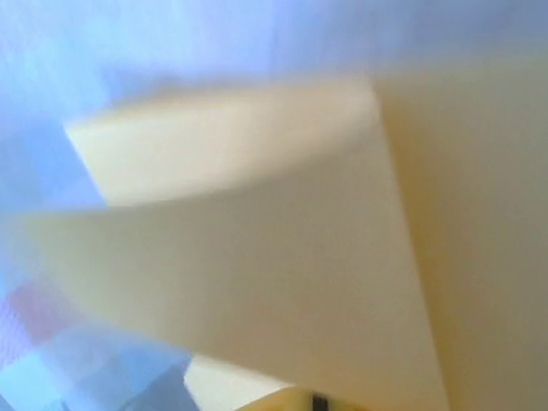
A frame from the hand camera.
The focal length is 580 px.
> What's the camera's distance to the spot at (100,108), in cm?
10.5
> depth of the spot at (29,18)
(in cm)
10.8
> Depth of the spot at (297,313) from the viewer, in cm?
8.7
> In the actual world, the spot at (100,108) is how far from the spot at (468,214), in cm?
7.3
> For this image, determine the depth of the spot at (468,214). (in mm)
56
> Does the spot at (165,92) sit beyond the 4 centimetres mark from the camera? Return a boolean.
True
